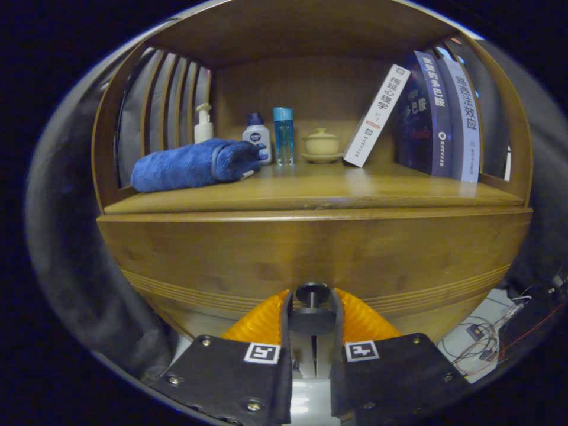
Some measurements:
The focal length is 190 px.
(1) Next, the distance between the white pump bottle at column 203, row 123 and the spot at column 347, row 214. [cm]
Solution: Approximately 39.5 centimeters.
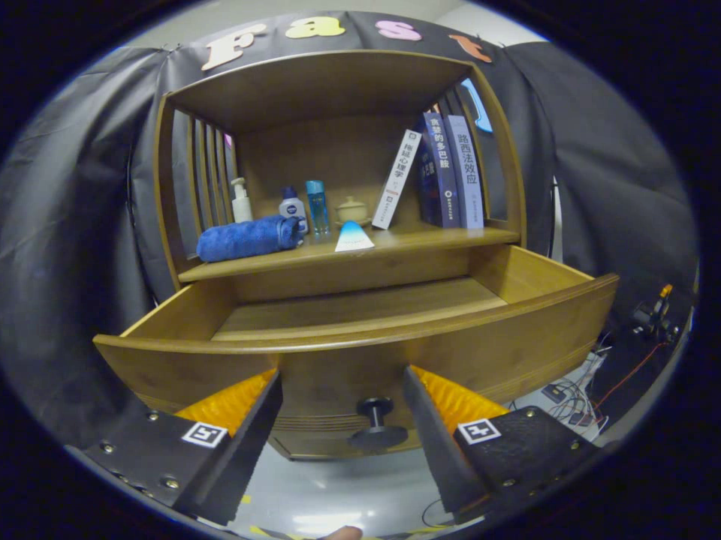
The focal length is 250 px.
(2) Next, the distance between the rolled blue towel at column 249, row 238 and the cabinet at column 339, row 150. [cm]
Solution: Approximately 40.5 centimeters.
